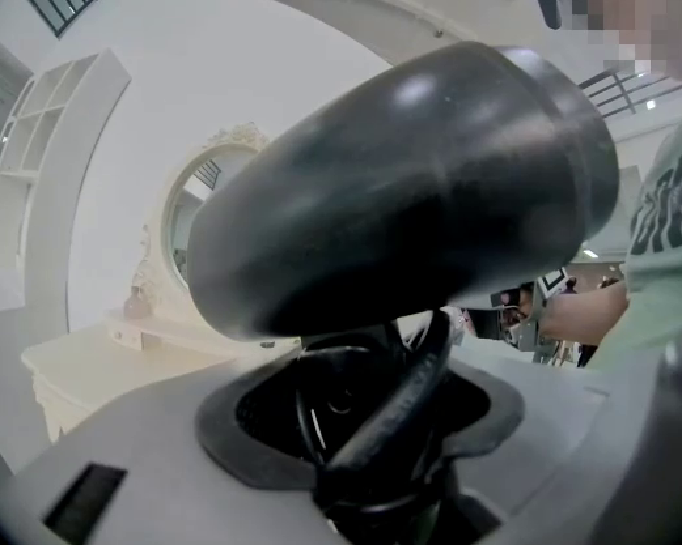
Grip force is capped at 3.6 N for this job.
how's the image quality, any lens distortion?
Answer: The room is brightly lit, but the view is a bit soft and strongly curved by a wide-angle lens.
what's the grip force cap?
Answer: 3.6 N
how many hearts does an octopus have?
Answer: three
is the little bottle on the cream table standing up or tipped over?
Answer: standing upright
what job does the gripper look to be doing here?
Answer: It seems to be handling a black hair dryer near a dressing table.
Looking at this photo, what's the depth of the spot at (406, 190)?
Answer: 0.052 m
